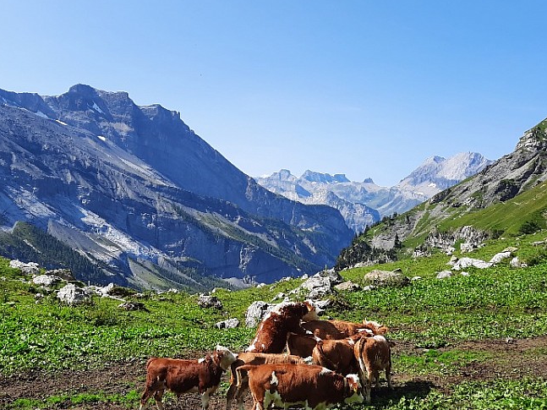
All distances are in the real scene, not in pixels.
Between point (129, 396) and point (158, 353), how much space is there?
664cm

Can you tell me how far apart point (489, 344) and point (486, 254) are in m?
30.3

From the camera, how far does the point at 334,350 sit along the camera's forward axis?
17357 millimetres

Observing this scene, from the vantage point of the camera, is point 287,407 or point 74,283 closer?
point 287,407

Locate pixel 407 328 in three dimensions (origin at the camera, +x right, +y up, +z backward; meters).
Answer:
(8.62, -8.00, -28.44)

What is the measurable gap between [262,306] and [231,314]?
7494mm

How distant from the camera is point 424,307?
32.9 m

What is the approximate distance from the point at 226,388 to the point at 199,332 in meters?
11.9

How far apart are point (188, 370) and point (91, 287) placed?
3734cm

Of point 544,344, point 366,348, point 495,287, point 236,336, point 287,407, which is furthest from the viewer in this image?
point 495,287

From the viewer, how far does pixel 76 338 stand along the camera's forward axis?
2584 cm

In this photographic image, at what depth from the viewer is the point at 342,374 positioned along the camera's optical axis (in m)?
16.7

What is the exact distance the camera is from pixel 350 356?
17.2 meters

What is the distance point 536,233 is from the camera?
204 feet

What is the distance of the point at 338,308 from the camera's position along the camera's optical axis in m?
35.1

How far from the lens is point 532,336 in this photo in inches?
934

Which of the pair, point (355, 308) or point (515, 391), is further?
point (355, 308)

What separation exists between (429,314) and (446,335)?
214 inches

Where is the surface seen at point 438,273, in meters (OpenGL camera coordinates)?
(16.01, -6.74, -43.19)

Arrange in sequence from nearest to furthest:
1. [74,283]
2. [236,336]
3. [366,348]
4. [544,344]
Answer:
1. [366,348]
2. [544,344]
3. [236,336]
4. [74,283]

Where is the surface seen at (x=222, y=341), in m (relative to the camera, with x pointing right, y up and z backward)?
(-3.23, -8.68, -27.36)

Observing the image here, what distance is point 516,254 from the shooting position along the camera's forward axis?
44289mm

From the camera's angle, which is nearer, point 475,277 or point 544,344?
point 544,344
